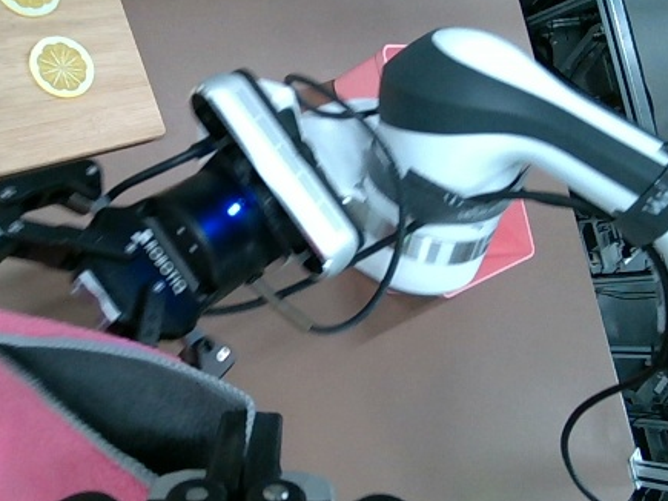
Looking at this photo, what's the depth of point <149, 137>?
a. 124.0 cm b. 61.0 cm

b

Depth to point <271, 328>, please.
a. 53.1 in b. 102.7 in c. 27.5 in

c

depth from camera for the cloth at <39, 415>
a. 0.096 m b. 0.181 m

b

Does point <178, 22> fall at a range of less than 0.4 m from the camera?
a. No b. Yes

a

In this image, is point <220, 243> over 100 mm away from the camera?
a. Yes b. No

a

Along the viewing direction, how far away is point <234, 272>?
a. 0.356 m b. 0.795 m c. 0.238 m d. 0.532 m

a

